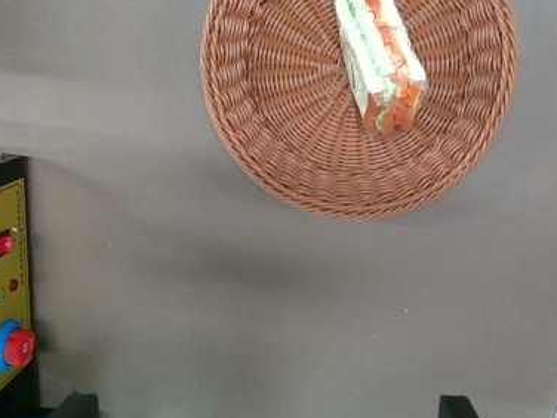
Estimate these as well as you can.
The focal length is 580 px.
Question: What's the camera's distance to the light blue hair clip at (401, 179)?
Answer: This photo doesn't show any light blue hair clip.

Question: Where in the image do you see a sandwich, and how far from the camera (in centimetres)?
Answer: (378, 55), 47.0 centimeters

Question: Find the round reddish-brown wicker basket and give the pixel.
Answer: (268, 49)

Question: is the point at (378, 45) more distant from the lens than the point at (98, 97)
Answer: no

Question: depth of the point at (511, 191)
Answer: Somewhere near 59.7 centimeters.

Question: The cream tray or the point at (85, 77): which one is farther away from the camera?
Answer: I can't tell, because I don't see any cream tray.

